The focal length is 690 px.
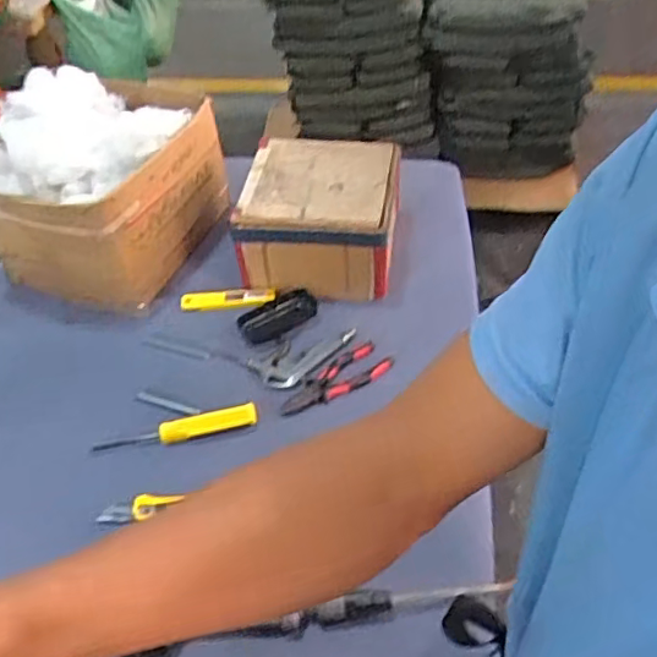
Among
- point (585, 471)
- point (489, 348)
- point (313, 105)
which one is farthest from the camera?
point (313, 105)

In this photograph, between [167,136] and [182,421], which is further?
[167,136]

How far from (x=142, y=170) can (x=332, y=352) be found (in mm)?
346

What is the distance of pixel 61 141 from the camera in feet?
3.084

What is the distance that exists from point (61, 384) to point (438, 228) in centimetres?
58.2

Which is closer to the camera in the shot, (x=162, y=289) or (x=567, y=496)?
(x=567, y=496)

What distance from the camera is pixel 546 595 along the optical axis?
37.4cm

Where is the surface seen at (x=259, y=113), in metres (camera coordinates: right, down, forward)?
(-0.277, -0.869, 2.757)

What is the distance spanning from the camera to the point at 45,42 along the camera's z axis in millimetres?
2372

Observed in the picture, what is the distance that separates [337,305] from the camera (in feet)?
3.203

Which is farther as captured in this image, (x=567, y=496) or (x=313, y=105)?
(x=313, y=105)

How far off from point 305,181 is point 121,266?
285mm

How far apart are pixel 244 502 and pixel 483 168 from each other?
1.932 meters

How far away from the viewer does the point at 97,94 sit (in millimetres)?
1071

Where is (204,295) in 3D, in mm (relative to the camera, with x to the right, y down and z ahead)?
(-181, -48, 1004)

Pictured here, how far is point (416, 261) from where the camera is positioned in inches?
40.29

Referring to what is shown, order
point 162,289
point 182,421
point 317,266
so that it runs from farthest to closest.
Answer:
point 162,289 → point 317,266 → point 182,421

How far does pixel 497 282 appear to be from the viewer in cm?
214.1

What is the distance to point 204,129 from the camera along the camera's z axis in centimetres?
101.6

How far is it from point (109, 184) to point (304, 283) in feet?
0.984

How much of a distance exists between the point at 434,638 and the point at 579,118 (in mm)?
1822

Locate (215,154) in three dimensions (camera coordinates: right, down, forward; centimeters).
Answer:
(-17.6, -27.2, 106.9)

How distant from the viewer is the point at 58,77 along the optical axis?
97.1 cm
